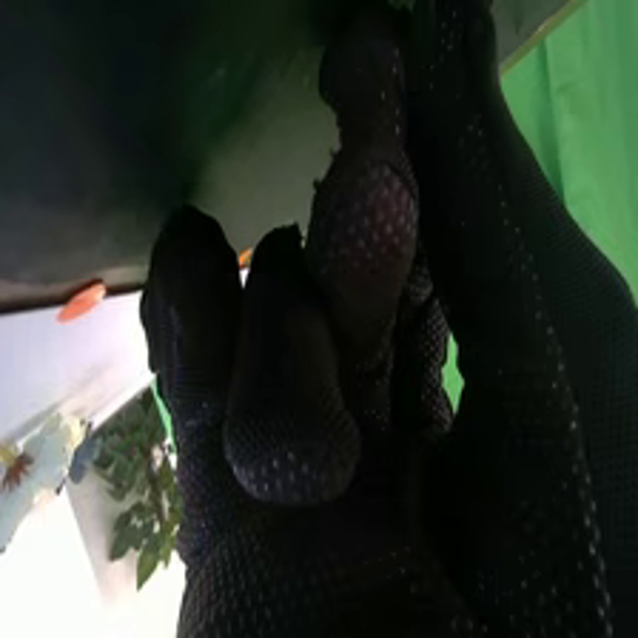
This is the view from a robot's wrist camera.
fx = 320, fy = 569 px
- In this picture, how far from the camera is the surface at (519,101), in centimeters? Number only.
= 110.7
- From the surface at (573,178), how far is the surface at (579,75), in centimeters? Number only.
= 19.5
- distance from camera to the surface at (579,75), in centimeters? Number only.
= 107.3
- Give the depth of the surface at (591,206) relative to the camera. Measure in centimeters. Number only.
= 106.5
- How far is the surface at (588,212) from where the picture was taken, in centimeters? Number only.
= 106.6
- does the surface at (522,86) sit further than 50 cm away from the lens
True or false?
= true
